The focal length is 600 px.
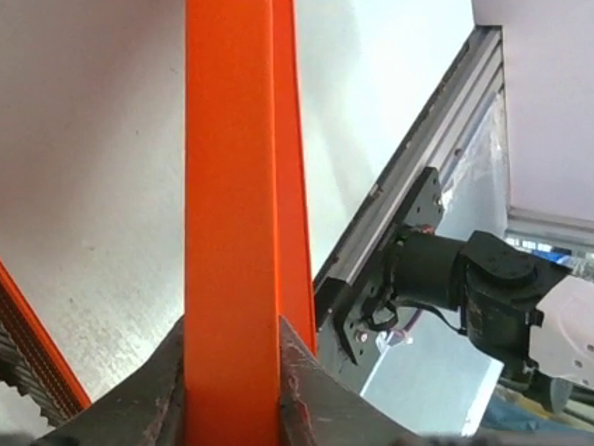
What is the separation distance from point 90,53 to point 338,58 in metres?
0.21

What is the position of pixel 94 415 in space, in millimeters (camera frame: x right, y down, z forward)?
(-29, 27, 81)

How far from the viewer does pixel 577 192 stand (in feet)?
2.69

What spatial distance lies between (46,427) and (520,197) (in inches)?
29.58

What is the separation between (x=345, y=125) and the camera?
46.4cm

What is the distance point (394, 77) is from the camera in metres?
0.52

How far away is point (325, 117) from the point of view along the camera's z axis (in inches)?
17.18

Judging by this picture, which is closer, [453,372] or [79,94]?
[79,94]

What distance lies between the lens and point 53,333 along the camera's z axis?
27.2 centimetres

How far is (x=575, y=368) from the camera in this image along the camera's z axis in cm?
44.2

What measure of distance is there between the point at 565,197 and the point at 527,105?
0.482ft

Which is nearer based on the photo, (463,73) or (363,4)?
(363,4)

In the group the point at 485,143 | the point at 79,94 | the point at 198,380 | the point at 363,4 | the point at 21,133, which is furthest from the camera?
the point at 485,143

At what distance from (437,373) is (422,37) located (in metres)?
0.41

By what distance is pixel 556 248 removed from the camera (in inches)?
34.10

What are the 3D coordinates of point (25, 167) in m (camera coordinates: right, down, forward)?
(-0.115, -0.023, 0.245)

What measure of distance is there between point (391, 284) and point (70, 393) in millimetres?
372

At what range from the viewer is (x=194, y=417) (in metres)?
0.09

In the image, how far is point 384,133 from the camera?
0.52 metres

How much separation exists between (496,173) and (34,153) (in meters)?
0.65

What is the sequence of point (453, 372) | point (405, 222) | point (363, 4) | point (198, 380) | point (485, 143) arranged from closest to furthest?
point (198, 380) → point (363, 4) → point (405, 222) → point (485, 143) → point (453, 372)

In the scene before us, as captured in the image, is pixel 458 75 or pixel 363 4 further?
pixel 458 75

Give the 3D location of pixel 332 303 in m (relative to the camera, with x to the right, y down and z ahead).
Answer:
(0.027, 0.065, 0.489)
